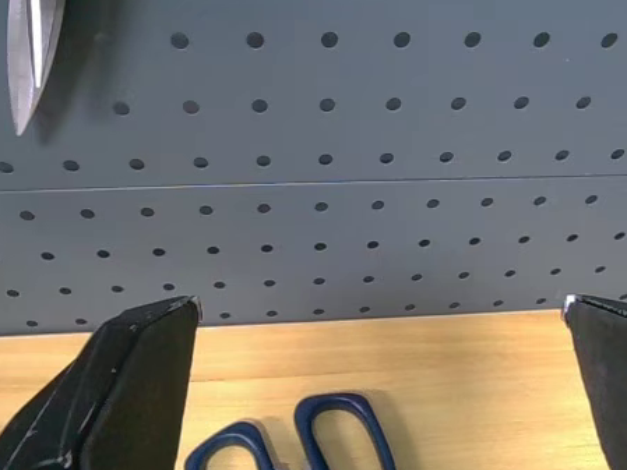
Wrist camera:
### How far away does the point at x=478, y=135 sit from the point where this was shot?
0.225 m.

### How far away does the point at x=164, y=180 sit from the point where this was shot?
0.228 m.

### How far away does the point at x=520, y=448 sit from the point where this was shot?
0.252 m.

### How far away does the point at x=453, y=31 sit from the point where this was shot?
0.193 m.

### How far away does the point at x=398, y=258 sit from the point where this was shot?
0.271 m.

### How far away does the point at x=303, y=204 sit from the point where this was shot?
0.243 m.

